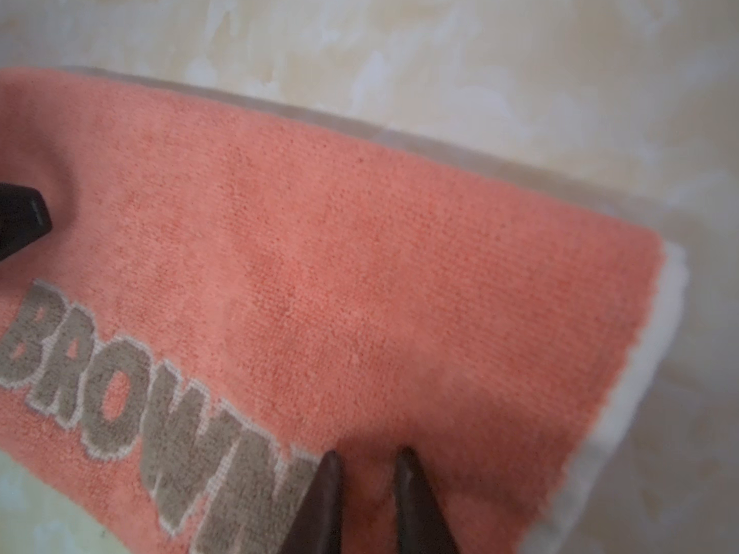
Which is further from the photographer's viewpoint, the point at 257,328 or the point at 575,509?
the point at 257,328

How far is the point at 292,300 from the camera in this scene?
0.104 metres

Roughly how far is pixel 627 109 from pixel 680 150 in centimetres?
1.6

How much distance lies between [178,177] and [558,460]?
0.456ft

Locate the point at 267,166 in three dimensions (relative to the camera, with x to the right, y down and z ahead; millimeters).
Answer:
(-33, -33, 109)

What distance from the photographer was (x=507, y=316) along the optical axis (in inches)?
3.40

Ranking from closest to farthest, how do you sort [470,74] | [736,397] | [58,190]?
[736,397] → [470,74] → [58,190]

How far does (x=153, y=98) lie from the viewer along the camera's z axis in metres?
0.125

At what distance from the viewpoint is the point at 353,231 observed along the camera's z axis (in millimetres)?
100

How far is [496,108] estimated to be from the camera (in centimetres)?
10.4

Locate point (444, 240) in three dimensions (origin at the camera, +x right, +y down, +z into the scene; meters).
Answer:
(0.020, -0.009, 0.091)

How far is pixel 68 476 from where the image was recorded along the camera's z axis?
0.397 feet

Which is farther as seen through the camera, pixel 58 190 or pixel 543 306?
pixel 58 190

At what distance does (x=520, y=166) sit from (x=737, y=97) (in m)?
0.051

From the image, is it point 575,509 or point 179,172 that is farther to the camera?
point 179,172

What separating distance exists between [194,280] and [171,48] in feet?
0.345

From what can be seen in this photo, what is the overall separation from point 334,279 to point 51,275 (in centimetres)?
12.1

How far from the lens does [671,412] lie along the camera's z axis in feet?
0.275

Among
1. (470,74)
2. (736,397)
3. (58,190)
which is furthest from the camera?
(58,190)

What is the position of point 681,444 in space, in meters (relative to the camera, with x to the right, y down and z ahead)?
(0.074, 0.037, 0.083)

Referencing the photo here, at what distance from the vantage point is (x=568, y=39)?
99 mm

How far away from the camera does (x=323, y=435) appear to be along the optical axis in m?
0.098

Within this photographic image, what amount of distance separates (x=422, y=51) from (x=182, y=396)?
133 mm
